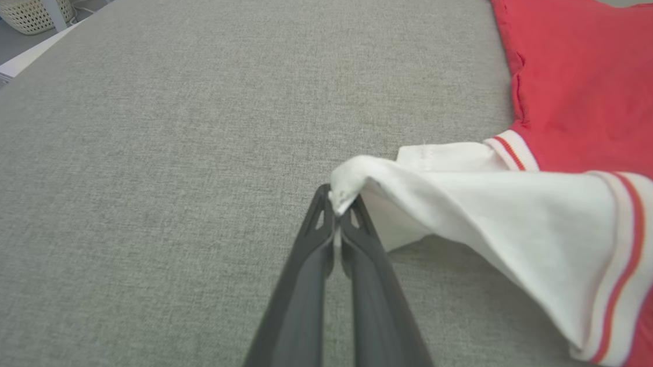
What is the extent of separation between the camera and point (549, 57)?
19.5 centimetres

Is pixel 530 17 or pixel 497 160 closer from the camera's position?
pixel 497 160

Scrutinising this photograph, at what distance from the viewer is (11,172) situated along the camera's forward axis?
0.155m

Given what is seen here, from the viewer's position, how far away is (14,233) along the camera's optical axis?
134 mm

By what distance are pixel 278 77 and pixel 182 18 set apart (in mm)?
139

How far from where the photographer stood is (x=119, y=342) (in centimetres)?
11.2

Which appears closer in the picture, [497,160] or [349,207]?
[349,207]

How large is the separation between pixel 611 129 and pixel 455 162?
9.9 centimetres

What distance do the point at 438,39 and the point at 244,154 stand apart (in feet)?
0.587

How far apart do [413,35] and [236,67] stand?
0.468 feet

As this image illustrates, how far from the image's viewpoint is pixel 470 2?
26.9cm

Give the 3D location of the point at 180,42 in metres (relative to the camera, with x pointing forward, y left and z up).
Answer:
(0.225, 0.119, 0.116)

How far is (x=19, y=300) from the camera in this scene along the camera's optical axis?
0.118 meters

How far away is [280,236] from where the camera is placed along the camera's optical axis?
13.4cm

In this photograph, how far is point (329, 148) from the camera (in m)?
0.159

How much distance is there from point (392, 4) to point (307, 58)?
0.122 meters

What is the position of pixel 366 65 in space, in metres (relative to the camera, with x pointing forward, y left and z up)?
(0.200, -0.028, 0.085)

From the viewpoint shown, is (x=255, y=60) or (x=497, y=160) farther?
(x=255, y=60)

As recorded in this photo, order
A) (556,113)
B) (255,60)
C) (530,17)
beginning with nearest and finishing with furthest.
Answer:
(556,113) → (255,60) → (530,17)

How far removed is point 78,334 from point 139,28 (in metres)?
0.252

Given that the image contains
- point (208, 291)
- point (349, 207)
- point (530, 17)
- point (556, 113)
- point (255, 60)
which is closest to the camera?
point (349, 207)

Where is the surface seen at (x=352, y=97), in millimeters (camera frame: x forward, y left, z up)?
(181, -17, 56)

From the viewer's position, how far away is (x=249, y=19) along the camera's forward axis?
0.794 ft
